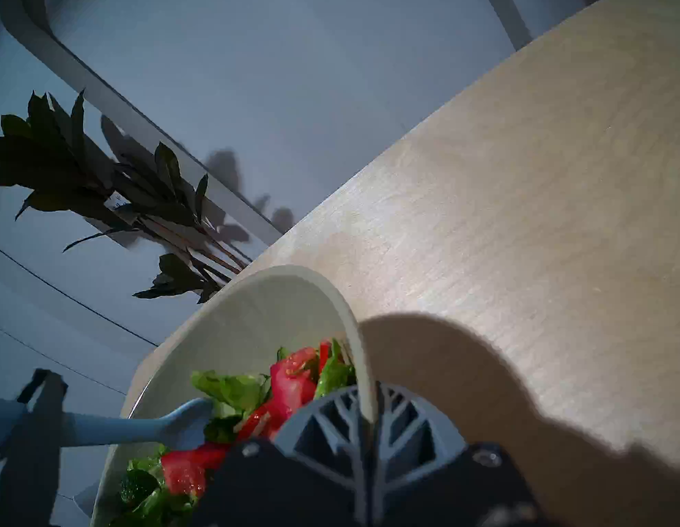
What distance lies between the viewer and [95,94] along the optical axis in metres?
1.197

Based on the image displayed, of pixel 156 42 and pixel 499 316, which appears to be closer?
pixel 499 316

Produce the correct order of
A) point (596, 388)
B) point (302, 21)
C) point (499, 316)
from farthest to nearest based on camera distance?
point (302, 21) → point (499, 316) → point (596, 388)

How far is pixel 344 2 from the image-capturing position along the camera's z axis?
1.106 m

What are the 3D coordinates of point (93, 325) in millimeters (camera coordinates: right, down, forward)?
(-1519, 360, 1938)

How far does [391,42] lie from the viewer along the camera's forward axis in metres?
1.176

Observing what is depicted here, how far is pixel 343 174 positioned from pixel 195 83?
0.718m

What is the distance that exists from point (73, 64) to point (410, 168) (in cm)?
158.2

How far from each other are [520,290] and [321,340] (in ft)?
0.369

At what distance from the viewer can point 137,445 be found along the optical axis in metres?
0.198

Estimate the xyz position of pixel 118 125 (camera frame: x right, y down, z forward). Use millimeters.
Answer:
(-843, -530, 1217)

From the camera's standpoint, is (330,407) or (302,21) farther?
(302,21)

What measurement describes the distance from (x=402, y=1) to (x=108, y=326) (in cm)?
230.1

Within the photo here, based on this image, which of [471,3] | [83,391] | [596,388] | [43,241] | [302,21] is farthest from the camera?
[83,391]

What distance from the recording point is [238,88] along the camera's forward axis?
1340 millimetres

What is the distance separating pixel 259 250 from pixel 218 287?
252 millimetres

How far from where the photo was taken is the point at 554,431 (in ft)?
0.403

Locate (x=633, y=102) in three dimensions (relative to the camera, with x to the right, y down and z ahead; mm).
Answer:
(198, -115, 187)

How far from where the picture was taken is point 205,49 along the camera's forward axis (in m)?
1.241

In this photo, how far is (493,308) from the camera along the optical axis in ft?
0.590

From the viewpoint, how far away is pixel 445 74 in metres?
1.230

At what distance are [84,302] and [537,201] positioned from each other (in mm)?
2396

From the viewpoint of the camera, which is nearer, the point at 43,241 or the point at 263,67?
the point at 263,67
